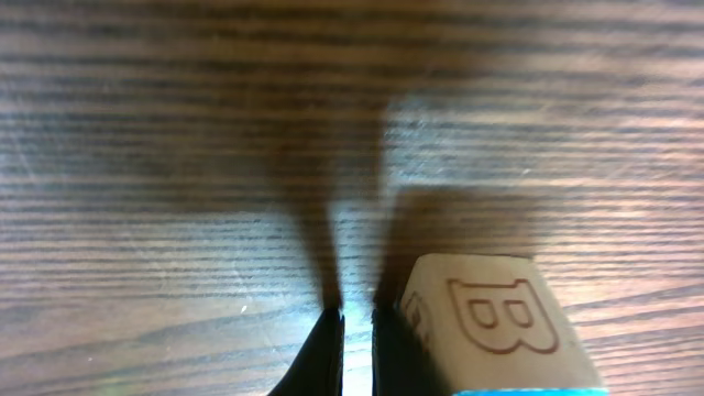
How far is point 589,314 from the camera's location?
0.337 ft

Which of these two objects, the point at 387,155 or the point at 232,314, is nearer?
the point at 387,155

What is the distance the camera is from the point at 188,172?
0.063 m

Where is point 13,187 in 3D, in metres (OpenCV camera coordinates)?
(-0.061, -0.002, 0.063)

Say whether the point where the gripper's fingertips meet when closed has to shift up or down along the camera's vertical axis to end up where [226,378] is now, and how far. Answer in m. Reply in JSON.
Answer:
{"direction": "down", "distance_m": 0.025}

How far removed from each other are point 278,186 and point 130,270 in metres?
0.042

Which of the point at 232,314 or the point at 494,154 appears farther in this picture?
the point at 232,314

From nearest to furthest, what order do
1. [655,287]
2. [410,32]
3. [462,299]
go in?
[410,32]
[462,299]
[655,287]

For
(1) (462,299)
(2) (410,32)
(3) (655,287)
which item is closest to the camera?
(2) (410,32)

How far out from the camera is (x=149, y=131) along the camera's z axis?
5.8cm

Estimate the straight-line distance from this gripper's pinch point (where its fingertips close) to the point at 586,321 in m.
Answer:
0.071

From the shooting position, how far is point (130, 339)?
0.097m

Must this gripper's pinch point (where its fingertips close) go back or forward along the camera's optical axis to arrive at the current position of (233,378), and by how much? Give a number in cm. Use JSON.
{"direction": "forward", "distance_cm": 2.1}

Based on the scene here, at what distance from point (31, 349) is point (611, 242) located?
152mm

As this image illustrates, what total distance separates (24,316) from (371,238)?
88mm

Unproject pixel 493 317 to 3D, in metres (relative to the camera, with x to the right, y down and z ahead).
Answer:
(0.028, 0.024, 0.072)

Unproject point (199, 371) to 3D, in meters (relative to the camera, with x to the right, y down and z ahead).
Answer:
(-0.048, 0.054, 0.111)

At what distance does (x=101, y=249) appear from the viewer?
7.4 centimetres

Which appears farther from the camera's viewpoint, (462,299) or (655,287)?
(655,287)

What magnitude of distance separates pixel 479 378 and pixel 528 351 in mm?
12

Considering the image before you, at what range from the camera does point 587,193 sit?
2.83 inches

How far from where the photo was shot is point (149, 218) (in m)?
0.070

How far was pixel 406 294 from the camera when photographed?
8.4 centimetres

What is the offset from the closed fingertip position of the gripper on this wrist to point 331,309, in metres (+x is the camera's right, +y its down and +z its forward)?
(-0.005, -0.006, -0.005)

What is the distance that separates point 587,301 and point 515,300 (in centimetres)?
3.9

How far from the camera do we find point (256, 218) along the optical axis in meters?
0.071
